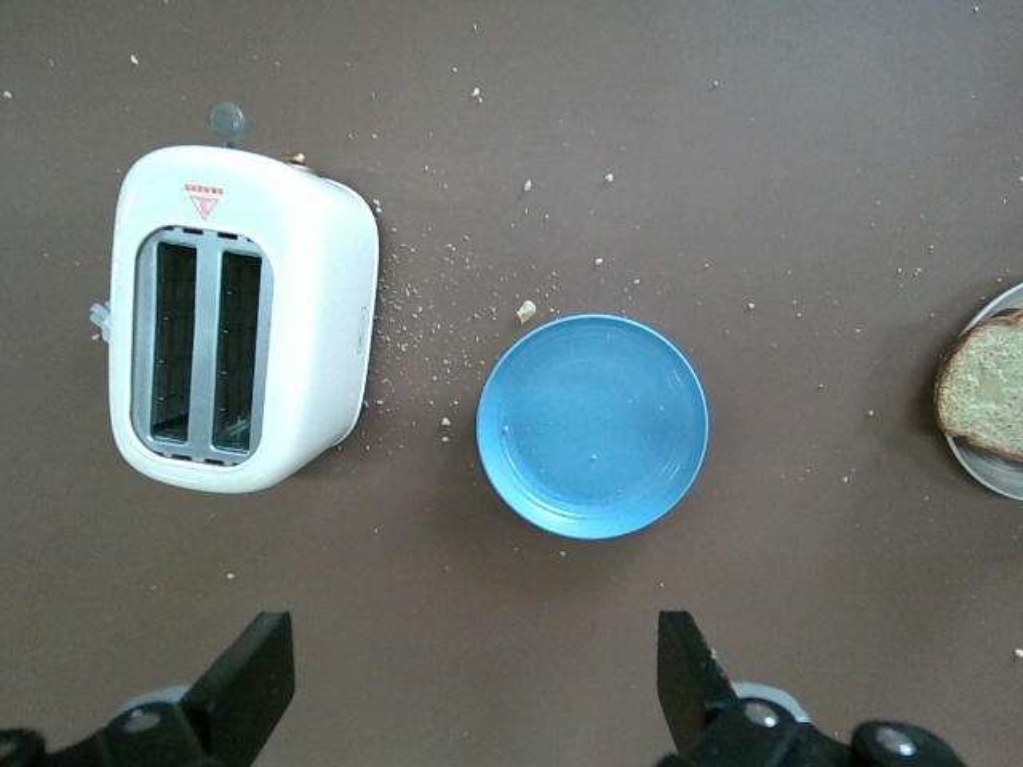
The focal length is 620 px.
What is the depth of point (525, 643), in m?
0.59
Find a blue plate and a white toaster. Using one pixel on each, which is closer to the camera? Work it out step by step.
Blue plate: at (592, 424), depth ≈ 54.7 cm
White toaster: at (242, 320), depth ≈ 41.0 cm
Depths: 41.0 < 54.7
Closer to the camera: white toaster
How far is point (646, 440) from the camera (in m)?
0.55
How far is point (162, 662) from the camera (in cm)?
61.0
